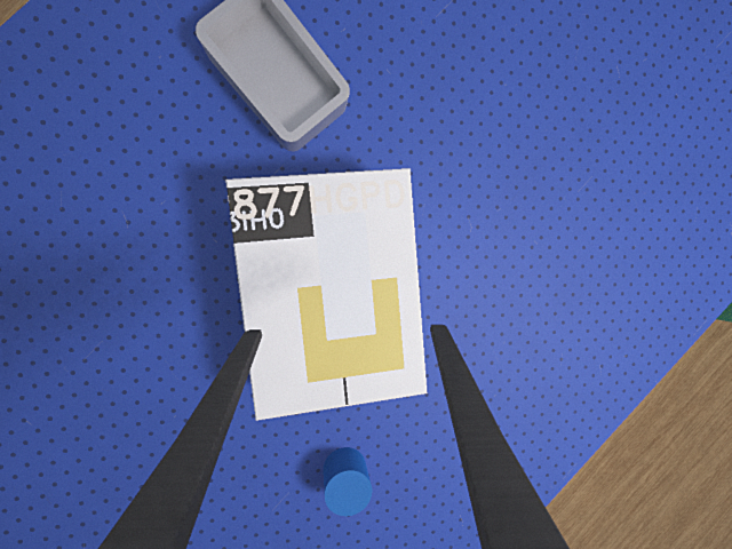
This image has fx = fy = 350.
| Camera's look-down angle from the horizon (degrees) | 80 |
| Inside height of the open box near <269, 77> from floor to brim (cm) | 1.7 |
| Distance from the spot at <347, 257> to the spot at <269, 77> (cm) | 13.4 |
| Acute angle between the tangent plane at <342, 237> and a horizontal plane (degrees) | 0 |
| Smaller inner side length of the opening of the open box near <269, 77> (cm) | 4.3 |
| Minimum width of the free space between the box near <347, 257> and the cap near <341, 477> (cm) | 5.6 |
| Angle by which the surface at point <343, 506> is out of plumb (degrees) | 90 |
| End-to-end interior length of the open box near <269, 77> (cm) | 7.4 |
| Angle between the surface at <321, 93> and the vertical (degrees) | 89 |
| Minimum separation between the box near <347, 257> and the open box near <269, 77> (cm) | 2.6 |
